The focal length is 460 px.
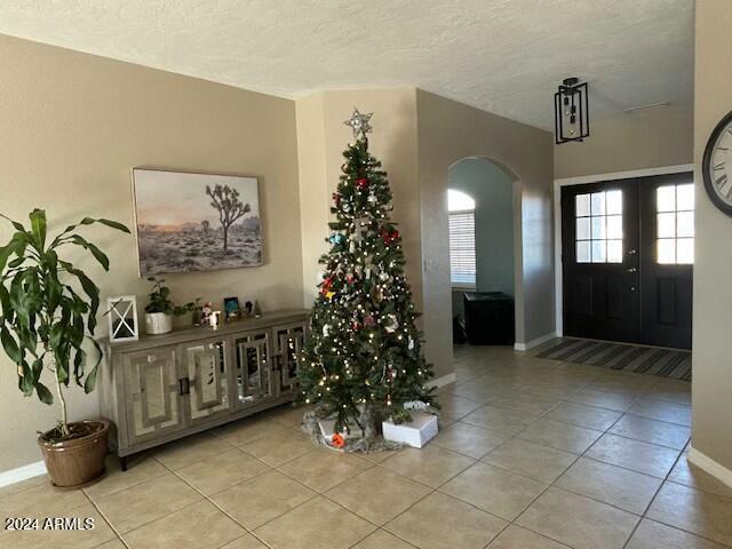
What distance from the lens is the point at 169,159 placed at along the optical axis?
349 centimetres

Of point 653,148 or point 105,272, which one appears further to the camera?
point 653,148

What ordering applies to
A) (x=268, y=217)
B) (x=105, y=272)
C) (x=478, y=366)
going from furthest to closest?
(x=478, y=366) → (x=268, y=217) → (x=105, y=272)

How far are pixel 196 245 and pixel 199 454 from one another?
5.08 ft

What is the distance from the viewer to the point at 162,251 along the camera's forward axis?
135 inches

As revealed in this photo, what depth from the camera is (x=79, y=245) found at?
3020 millimetres

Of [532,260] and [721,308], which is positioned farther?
[532,260]

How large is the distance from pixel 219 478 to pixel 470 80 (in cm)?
362

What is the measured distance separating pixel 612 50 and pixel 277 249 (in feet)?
10.3

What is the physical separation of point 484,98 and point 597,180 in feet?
7.14

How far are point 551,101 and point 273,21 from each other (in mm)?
3063

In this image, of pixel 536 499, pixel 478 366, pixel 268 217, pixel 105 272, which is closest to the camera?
pixel 536 499

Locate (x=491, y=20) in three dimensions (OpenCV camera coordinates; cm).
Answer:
(79, -160, 288)

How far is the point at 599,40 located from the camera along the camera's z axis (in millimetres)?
3252

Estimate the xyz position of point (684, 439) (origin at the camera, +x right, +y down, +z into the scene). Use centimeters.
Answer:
(213, 110, 306)

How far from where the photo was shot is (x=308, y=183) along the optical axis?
14.1 feet

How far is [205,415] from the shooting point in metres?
3.27

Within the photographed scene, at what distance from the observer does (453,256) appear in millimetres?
7066

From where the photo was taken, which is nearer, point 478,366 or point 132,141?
point 132,141

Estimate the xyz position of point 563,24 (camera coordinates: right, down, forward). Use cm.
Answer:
(129, -164, 300)

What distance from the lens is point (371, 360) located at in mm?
3186

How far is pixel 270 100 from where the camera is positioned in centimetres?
412

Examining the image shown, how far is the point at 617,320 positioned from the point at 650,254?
89 cm
